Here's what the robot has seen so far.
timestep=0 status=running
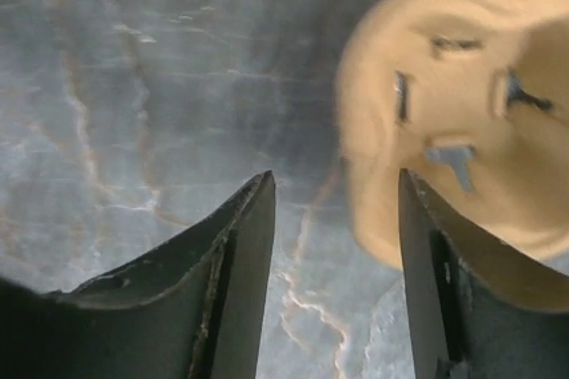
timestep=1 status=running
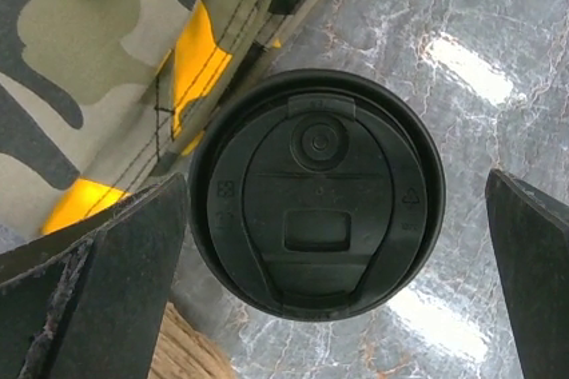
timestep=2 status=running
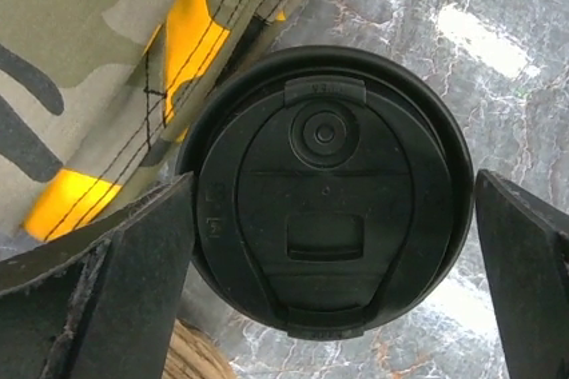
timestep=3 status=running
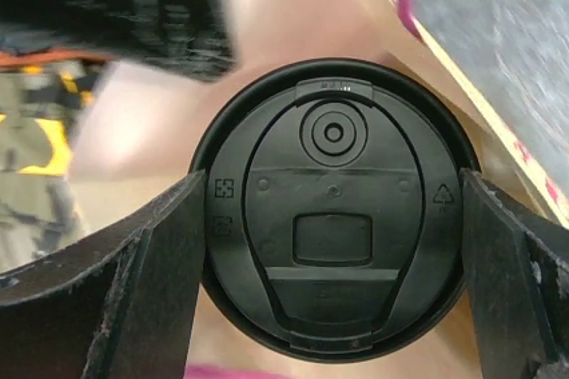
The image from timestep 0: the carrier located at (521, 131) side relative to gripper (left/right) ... right
